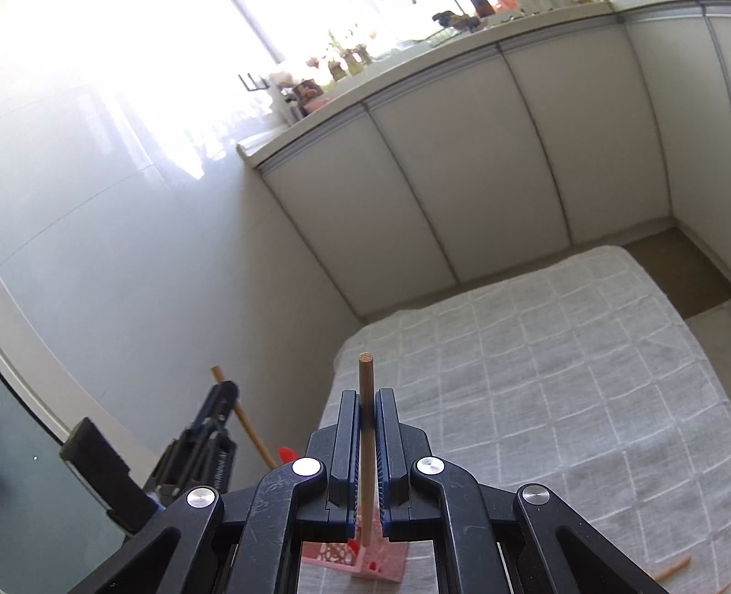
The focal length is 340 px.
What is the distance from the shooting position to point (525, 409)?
0.367 metres

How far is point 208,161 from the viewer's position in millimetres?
763

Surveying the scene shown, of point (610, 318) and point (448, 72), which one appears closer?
point (610, 318)

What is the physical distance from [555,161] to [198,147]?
937mm

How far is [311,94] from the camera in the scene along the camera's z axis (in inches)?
47.30

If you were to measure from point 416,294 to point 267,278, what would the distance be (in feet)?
1.573

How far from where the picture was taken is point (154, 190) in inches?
23.77

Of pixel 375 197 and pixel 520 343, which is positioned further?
pixel 375 197

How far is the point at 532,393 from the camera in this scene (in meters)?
0.379

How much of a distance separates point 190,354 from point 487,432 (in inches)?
21.52

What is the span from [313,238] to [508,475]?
89.4cm

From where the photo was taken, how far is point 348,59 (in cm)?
110.9

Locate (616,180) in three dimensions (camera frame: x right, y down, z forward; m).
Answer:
(0.691, -0.358, 0.711)

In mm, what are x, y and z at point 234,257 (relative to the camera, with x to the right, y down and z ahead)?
(-324, -124, 776)

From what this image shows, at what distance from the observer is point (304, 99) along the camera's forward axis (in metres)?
1.196

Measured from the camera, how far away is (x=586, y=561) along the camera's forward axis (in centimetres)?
3.7

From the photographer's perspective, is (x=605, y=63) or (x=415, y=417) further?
(x=605, y=63)

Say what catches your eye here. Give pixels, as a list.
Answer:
- round-tipped wooden chopstick (367, 439)
